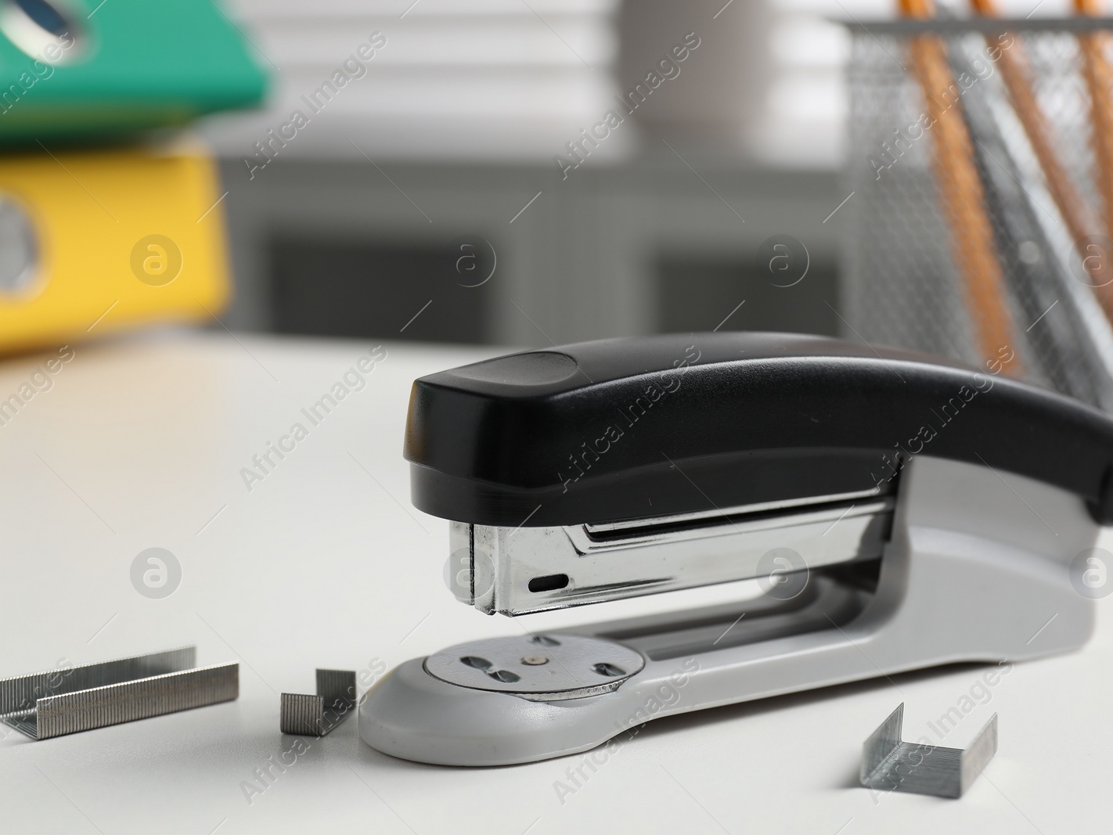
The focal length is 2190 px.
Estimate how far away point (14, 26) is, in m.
0.582
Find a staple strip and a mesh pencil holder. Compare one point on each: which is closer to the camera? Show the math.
Staple strip: pixel (135, 700), depth ≈ 33.2 cm
Mesh pencil holder: pixel (1028, 217), depth ≈ 50.6 cm
Comparison: 33.2 < 50.6
Answer: staple strip
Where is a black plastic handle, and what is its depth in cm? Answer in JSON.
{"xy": [736, 428], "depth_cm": 33.0}
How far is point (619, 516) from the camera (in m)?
0.326
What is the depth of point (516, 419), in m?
0.314
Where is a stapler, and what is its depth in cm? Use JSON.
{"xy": [729, 502], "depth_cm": 33.5}
